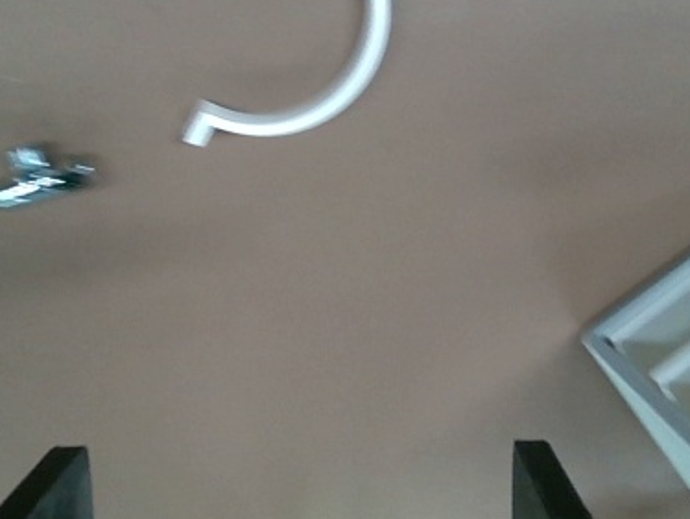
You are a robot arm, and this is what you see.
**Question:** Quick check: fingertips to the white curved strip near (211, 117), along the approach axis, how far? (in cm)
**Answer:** 31.0 centimetres.

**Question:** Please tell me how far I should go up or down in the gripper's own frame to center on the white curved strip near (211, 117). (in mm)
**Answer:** Up by 82 millimetres.

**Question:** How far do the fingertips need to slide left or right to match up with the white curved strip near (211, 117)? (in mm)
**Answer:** Left by 81 millimetres.

